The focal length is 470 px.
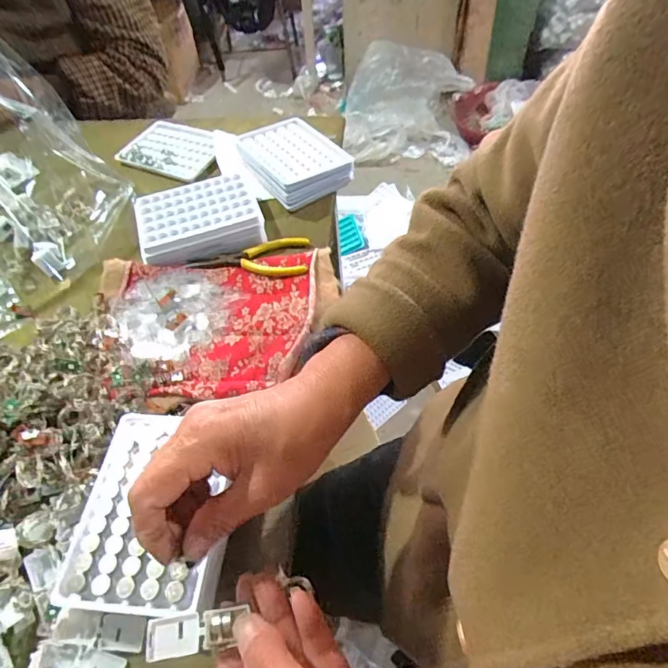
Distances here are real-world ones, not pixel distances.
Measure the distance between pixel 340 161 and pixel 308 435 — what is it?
385mm

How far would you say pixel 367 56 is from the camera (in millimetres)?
1888

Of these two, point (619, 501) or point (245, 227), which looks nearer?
point (619, 501)

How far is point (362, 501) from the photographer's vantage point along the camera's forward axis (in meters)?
0.55

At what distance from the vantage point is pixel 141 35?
32.45 inches

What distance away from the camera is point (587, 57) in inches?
6.69

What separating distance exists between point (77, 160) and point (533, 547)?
0.59 metres

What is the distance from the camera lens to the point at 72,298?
1.585ft

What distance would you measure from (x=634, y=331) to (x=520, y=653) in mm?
123

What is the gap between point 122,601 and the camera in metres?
0.29

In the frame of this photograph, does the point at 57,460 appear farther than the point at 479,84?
No

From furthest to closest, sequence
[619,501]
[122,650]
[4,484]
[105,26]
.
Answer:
[105,26] > [4,484] > [122,650] > [619,501]

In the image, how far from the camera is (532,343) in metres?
0.18

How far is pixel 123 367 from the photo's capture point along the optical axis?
390mm

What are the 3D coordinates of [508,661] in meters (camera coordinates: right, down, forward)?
(0.064, 0.121, 0.172)

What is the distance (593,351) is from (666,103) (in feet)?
0.28

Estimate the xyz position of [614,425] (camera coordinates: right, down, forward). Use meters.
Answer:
(0.099, 0.032, 0.165)

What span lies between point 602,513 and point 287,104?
2.28 meters

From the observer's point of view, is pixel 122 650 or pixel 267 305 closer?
pixel 122 650

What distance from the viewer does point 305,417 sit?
0.26 m

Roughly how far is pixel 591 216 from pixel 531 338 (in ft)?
0.16

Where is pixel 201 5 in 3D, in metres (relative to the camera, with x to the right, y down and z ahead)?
(-0.635, -1.573, 2.231)

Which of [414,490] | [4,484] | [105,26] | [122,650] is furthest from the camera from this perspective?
[105,26]
